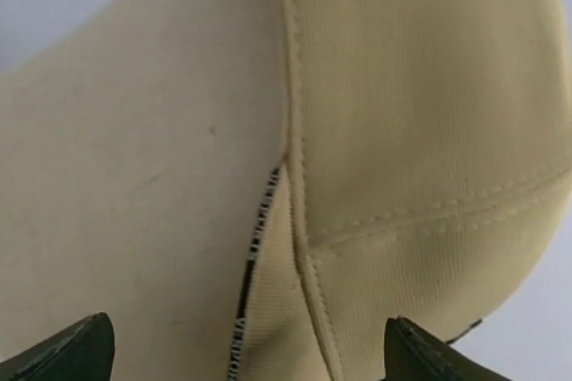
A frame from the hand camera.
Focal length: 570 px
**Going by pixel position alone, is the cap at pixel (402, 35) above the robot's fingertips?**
Yes

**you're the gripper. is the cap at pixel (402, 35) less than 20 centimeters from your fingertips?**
Yes

